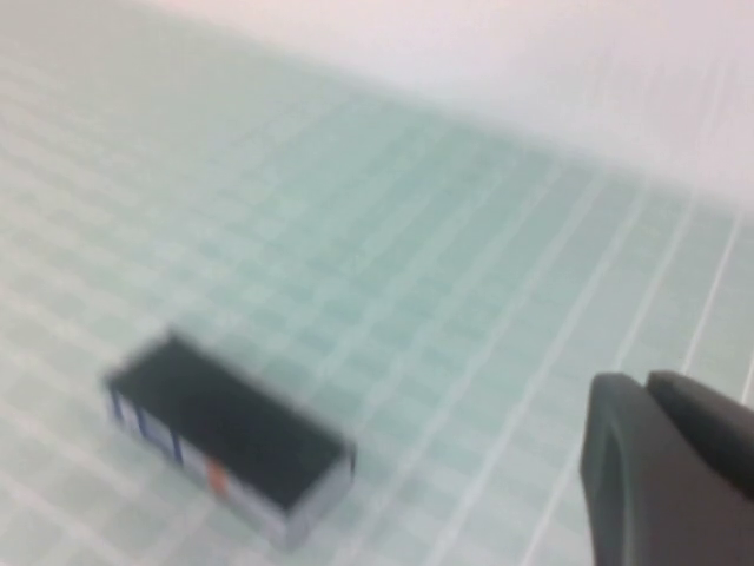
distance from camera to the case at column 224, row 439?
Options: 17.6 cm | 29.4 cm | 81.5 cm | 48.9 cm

48.9 cm

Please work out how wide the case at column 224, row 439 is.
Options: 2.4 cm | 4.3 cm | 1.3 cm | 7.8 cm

7.8 cm

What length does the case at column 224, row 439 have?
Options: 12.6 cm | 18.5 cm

18.5 cm

